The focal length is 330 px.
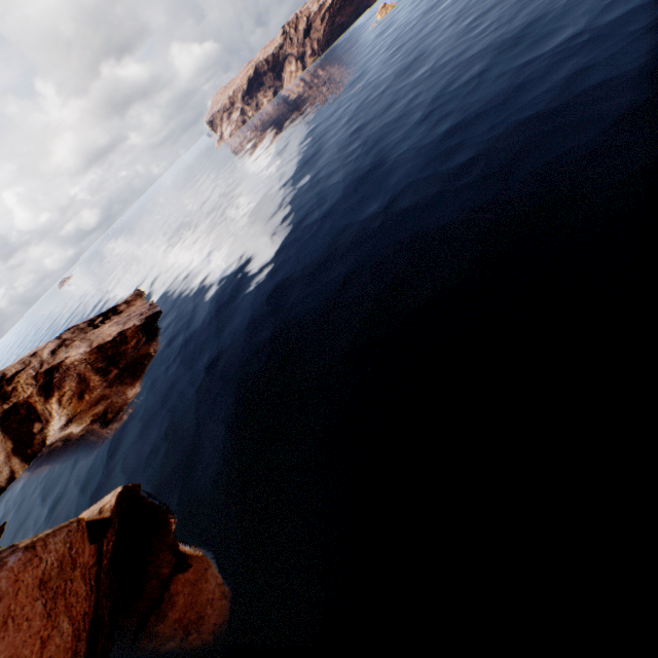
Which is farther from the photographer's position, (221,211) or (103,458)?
(221,211)

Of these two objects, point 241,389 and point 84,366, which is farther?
point 84,366

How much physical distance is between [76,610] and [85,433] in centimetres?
2582

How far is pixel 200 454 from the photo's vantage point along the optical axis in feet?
71.1

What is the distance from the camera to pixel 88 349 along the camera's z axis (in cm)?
4228

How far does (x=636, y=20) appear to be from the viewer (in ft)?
71.9

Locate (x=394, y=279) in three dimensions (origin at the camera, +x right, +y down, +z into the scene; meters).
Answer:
(4.11, -3.14, 20.70)

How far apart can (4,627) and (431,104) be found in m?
47.3

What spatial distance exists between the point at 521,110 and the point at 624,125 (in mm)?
8415

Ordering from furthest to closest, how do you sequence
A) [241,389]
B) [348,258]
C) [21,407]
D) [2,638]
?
[21,407]
[348,258]
[241,389]
[2,638]

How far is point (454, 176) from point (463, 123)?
306 inches

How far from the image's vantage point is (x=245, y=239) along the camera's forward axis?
146ft

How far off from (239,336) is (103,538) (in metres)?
15.7

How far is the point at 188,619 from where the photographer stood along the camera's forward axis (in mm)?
14930

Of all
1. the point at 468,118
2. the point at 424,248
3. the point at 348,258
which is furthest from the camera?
the point at 468,118

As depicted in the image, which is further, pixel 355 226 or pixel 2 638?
pixel 355 226

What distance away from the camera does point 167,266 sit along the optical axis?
63625 millimetres

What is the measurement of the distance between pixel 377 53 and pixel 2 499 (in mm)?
94157

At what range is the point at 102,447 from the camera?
31.4 metres

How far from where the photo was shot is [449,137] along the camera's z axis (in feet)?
90.3

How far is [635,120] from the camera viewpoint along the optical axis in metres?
16.9

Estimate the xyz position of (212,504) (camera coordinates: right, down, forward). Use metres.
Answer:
(-6.51, 9.78, 18.36)

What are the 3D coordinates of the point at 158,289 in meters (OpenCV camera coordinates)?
(-29.24, -6.80, 56.53)
